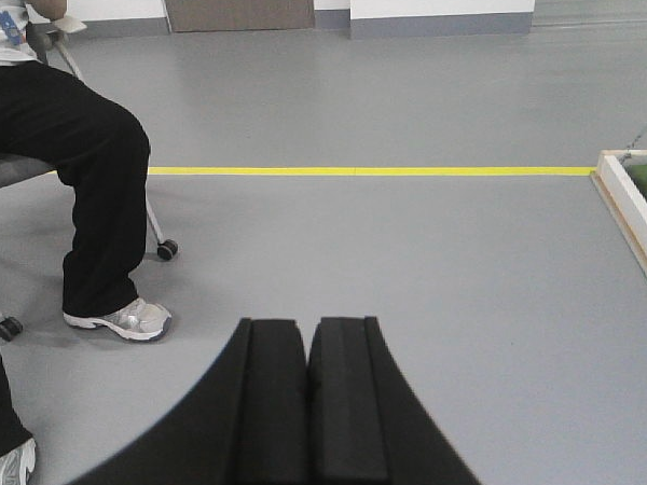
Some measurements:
Which is further off, the surface at <500, 134> or the surface at <382, 49>?
The surface at <382, 49>.
Which is closer to the camera if you compare the surface at <11, 474> and the surface at <517, 109>?
The surface at <11, 474>.
Compute the depth difference, the surface at <505, 143> minus the surface at <256, 429>. Round it.
About 1.9 m.
Let me know the depth of the seated person at pixel <84, 167>. Round it.
About 1.1 m.
The surface at <11, 474> from the seated person at pixel <84, 167>, distance? Round it.
About 0.6 m.
What's the camera's distance to the surface at <2, 100>? Round it.
About 1.1 m.
